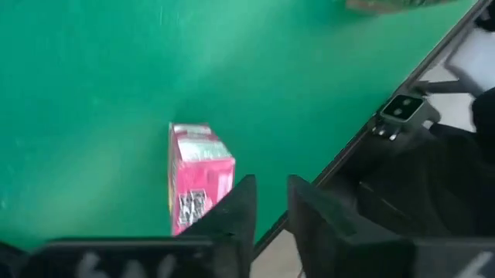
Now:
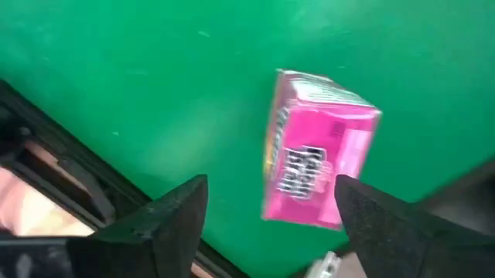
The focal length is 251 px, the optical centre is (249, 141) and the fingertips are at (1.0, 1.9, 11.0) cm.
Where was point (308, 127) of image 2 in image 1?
[191, 178]
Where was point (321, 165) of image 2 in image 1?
[205, 203]
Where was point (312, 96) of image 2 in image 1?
[192, 155]
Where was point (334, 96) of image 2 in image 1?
[206, 153]
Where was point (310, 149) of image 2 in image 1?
[195, 194]
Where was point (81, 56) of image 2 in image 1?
out of view
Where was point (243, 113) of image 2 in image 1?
[143, 161]
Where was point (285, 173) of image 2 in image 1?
[181, 213]
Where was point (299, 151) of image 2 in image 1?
[188, 196]
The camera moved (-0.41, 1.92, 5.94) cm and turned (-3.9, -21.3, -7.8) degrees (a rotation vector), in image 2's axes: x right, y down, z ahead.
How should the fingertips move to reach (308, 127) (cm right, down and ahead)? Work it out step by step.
Match in image 1: (191, 178)
Lens distortion: small
Without the rotation = (191, 178) rotated by (3.9, 21.3, 7.8) degrees = (282, 158)
Parallax in y = 158 - 127 = 31 px
Pixels from centre = 158 - 141 = 17 px
Depth = (focal length * move down - pixels from centre * move ahead) / parallax = (251 * 1.92 - 17 * 5.94) / 31 = (481.92 - 100.98) / 31 = 380.94 / 31 = 12.3 cm
Right of the camera = (x - centre x) * depth / focal length = (308 - 249) * 12.3 / 251 = 2.9 cm
Down from the camera = (y - centre y) * depth / focal length = (127 - 141) * 12.3 / 251 = -0.7 cm
From the fingertips = (right, down, depth) - fingertips = (2.9, -0.7, 12.3) - (1.0, 1.9, 11.0) = (1.9, -2.6, 1.3) cm
Would the fingertips close on that exact spot? no
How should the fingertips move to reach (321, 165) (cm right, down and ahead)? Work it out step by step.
Match in image 1: (205, 203)
Lens distortion: small
Without the rotation = (205, 203) rotated by (3.9, 21.3, 7.8) degrees = (292, 185)
Parallax in x = 292 - 321 = -29 px
Pixels from centre = 292 - 249 = 43 px
Depth = (focal length * move right - pixels from centre * move ahead) / parallax = (251 * (-0.41) - 43 * 5.94) / (-29) = (-102.91 - 255.42) / (-29) = -358.33 / (-29) = 12.4 cm
Right of the camera = (x - centre x) * depth / focal length = (321 - 249) * 12.4 / 251 = 3.6 cm
Down from the camera = (y - centre y) * depth / focal length = (165 - 141) * 12.4 / 251 = 1.2 cm
From the fingertips = (right, down, depth) - fingertips = (3.6, 1.2, 12.4) - (1.0, 1.9, 11.0) = (2.6, -0.7, 1.4) cm
Would the fingertips close on that exact spot? no
